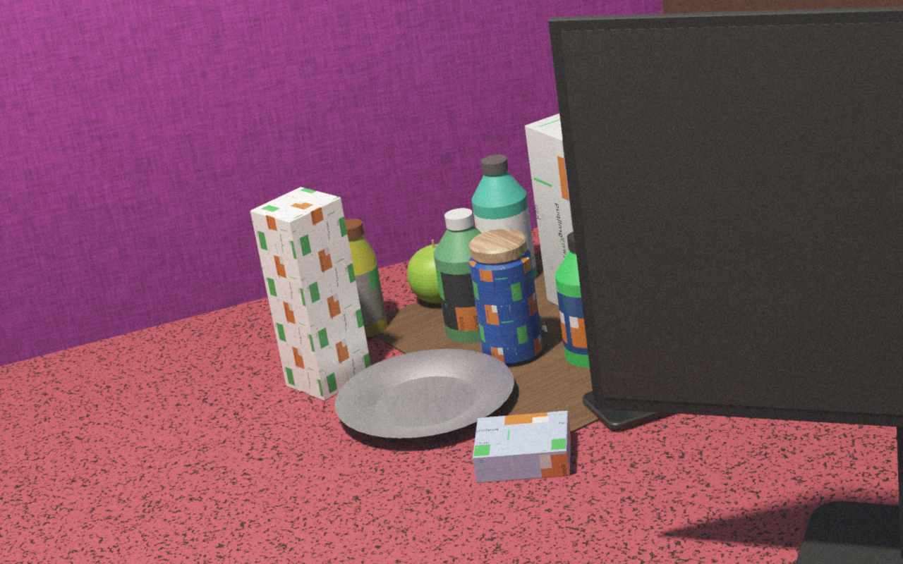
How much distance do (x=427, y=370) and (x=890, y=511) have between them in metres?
0.54

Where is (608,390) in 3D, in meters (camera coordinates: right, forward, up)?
(0.129, 1.385, -0.089)

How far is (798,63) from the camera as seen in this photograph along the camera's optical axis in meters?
1.21

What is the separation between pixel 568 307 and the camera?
1736 mm

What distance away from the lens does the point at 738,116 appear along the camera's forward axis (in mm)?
1239

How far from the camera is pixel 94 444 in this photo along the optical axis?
1.76m

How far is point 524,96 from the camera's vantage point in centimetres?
225.5

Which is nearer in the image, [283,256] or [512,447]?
[512,447]

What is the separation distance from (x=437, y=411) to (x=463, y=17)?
0.68 m

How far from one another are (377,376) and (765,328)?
57.4 centimetres

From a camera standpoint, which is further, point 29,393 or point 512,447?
point 29,393

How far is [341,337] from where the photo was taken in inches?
69.83

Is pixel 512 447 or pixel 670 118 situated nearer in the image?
pixel 670 118

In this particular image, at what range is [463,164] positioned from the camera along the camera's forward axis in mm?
2264

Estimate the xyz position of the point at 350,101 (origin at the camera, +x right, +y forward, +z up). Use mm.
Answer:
(-130, 2183, 234)

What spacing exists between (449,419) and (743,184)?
0.53 m

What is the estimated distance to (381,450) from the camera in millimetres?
1664
